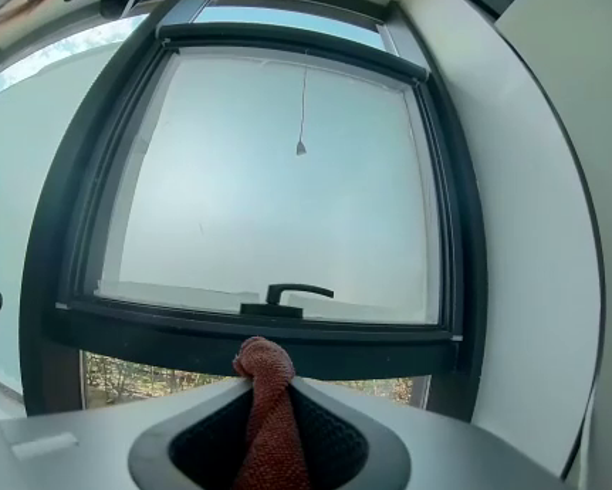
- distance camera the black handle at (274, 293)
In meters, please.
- I'd estimate 0.39m.
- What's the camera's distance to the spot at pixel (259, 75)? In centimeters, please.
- Looks like 56cm.
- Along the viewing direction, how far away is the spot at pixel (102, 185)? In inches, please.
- Around 13in.
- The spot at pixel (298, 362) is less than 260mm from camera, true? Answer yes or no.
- no
